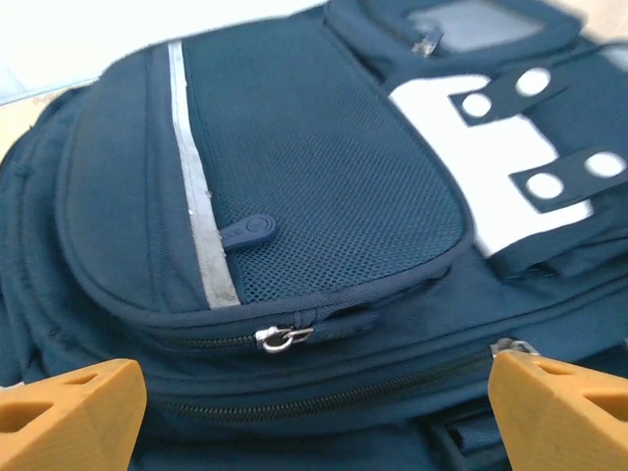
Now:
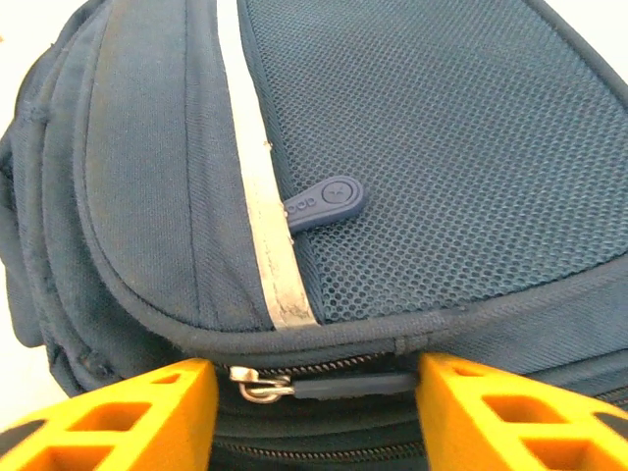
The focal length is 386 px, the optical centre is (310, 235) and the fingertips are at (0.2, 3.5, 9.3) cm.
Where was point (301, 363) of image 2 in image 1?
[230, 334]
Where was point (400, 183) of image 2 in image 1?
[301, 219]
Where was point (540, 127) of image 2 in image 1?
[391, 185]
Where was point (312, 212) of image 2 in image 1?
[239, 238]
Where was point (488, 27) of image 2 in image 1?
[362, 122]
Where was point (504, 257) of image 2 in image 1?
[365, 262]
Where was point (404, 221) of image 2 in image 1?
[303, 243]
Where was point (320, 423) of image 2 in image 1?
[246, 384]
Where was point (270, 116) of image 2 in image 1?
[210, 175]
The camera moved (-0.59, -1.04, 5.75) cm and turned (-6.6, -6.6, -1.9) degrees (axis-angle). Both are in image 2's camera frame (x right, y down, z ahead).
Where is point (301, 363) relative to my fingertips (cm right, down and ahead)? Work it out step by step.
In image 1: (230, 334)
Lens distortion: small
Without the rotation = (230, 334) rotated by (6.6, 6.6, 1.9) degrees = (274, 285)
Disparity in y = 285 - 363 = -78 px
Pixels from centre = 285 - 235 = 50 px
Depth = (focal length * move down - pixels from centre * move ahead) / disparity = (386 * (-1.04) - 50 * 5.75) / (-78) = (-401.44 - 287.5) / (-78) = -688.94 / (-78) = 8.8 cm
Right of the camera = (x - centre x) * depth / focal length = (301 - 310) * 8.8 / 386 = -0.2 cm
Down from the camera = (y - centre y) * depth / focal length = (363 - 235) * 8.8 / 386 = 2.9 cm
Offset = (right, down, depth) - fingertips = (-0.2, 2.9, 8.8) - (0.2, 3.5, 9.3) = (-0.4, -0.6, -0.5) cm
Between the fingers? yes
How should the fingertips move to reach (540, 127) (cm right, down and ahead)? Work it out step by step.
In image 1: (391, 185)
Lens distortion: small
Without the rotation = (391, 185) rotated by (6.6, 6.6, 1.9) degrees = (444, 140)
Disparity in x = 444 - 540 = -96 px
Pixels from centre = 444 - 310 = 134 px
Depth = (focal length * move right - pixels from centre * move ahead) / disparity = (386 * (-0.59) - 134 * 5.75) / (-96) = (-227.74 - 770.5) / (-96) = -998.24 / (-96) = 10.4 cm
Right of the camera = (x - centre x) * depth / focal length = (540 - 310) * 10.4 / 386 = 6.2 cm
Down from the camera = (y - centre y) * depth / focal length = (127 - 235) * 10.4 / 386 = -2.9 cm
Offset = (right, down, depth) - fingertips = (6.2, -2.9, 10.4) - (0.2, 3.5, 9.3) = (6.0, -6.4, 1.1) cm
Between the fingers? no
